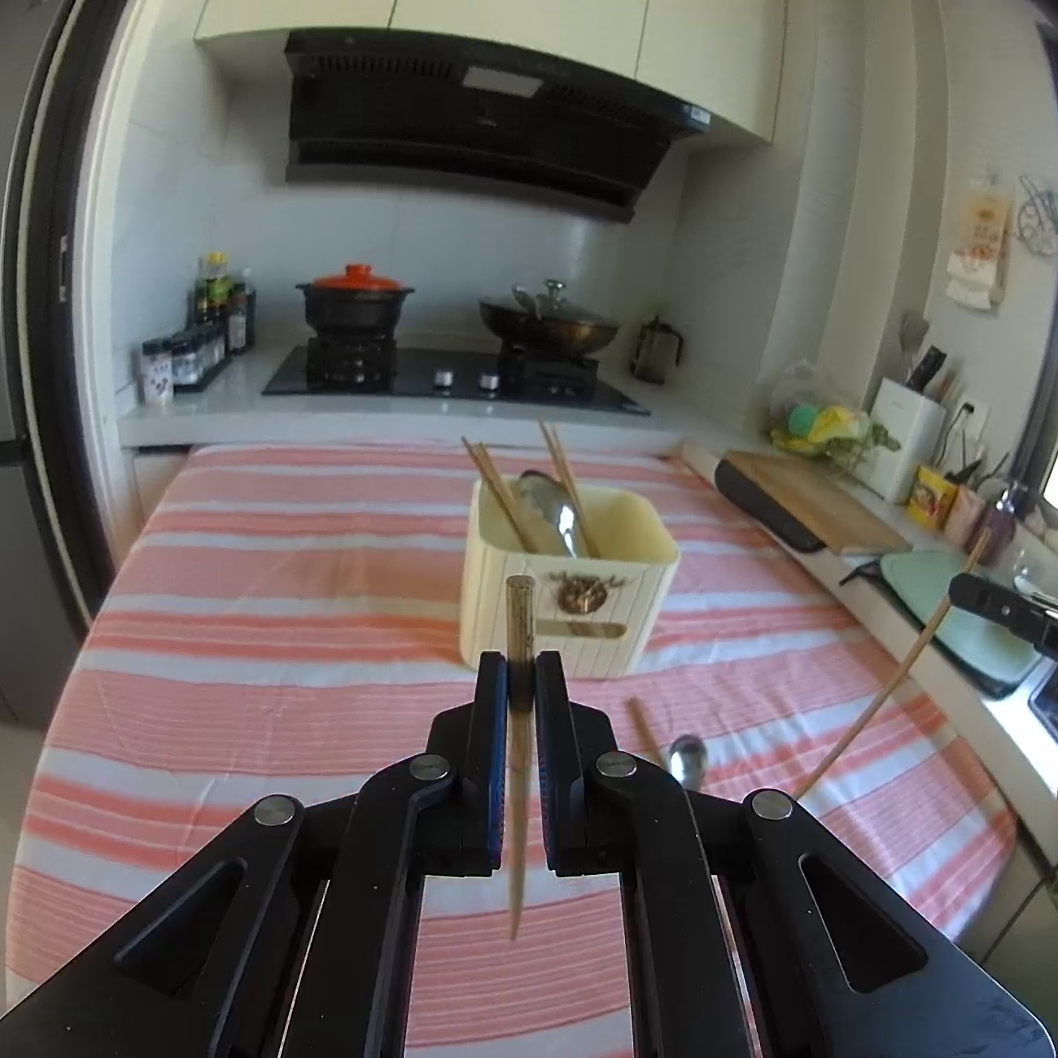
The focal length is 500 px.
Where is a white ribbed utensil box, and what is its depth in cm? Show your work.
Location: (593, 608)
Edges: (464, 569), (667, 591)
Apparent size = √((667 − 464)² + (591 − 569)²) = 204 px
Real size ≈ 15.7 cm
Depth = focal length × real size / apparent size = 500 × 15.7 / 204 = 38.5 cm
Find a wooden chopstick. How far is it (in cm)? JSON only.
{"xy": [517, 611], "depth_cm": 13.9}
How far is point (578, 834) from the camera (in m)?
0.063
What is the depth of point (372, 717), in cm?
34.7
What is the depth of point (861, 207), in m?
0.766
